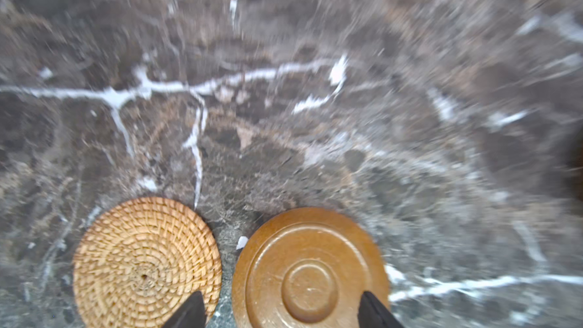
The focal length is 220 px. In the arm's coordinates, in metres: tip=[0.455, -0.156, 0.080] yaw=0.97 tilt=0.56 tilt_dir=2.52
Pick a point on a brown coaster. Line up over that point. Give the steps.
Brown coaster: at (309, 265)
Where the gripper would land: (276, 264)
Error right in the picture: about 0.023 m
Error up in the picture: about -0.001 m
Picture right, in the arm's axes = (cos(yaw), sin(yaw)) = (cos(0.97), sin(0.97)) = (0.565, 0.825)
Picture up, in the arm's axes = (-sin(yaw), cos(yaw)) = (-0.825, 0.565)
Move = error right * picture right + error up * picture up = 0.023 * (0.565, 0.825) + (-0.001) * (-0.825, 0.565) = (0.014, 0.018) m
Goal = tip + move = (0.455, -0.156) + (0.014, 0.018) = (0.469, -0.138) m
Distance to move = sqrt(0.014^2 + 0.018^2) = 0.023 m
Already lined up (within 0.02 m)? 0.023 >= 0.02, so no
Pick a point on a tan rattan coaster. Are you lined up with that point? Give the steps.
Tan rattan coaster: at (147, 258)
Where the gripper would land: (276, 264)
Error right in the picture: about -0.093 m
Error up in the picture: about 0.003 m
Picture right, in the arm's axes = (cos(yaw), sin(yaw)) = (cos(0.97), sin(0.97)) = (0.565, 0.825)
Picture up, in the arm's axes = (-sin(yaw), cos(yaw)) = (-0.825, 0.565)
Move = error right * picture right + error up * picture up = -0.093 * (0.565, 0.825) + 0.003 * (-0.825, 0.565) = (-0.055, -0.075) m
Goal = tip + move = (0.455, -0.156) + (-0.055, -0.075) = (0.400, -0.231) m
Distance to move = sqrt((-0.055)^2 + (-0.075)^2) = 0.093 m
Lined up (within 0.02 m)? 0.093 >= 0.02, so no
